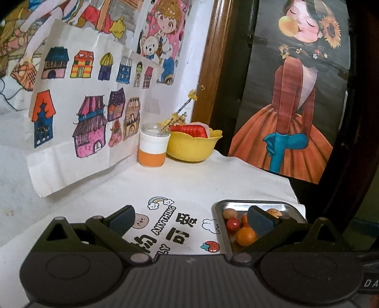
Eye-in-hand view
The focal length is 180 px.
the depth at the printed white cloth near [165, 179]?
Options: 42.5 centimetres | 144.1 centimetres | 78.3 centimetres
42.5 centimetres
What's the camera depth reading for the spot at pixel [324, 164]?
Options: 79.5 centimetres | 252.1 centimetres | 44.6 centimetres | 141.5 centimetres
79.5 centimetres
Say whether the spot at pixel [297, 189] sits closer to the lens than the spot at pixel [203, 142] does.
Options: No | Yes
No
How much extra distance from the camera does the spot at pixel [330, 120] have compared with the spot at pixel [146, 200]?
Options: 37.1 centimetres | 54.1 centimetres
37.1 centimetres
